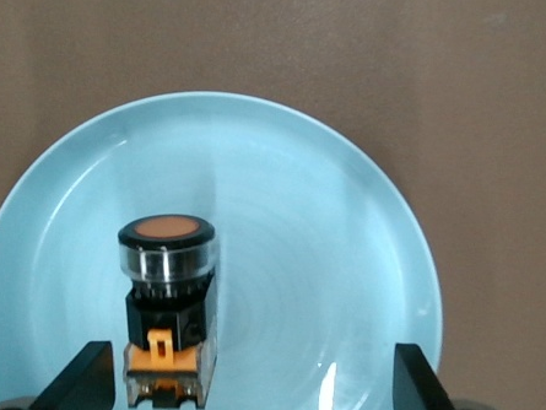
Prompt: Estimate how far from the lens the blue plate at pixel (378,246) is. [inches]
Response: It's 8 inches away.

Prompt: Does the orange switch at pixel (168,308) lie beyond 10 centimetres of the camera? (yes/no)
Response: Yes

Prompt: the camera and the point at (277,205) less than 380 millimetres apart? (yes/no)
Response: Yes

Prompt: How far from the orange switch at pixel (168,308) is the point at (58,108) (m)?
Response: It's about 0.10 metres.

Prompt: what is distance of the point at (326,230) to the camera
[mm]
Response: Its depth is about 201 millimetres.

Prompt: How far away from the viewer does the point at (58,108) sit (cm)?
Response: Around 20 centimetres.

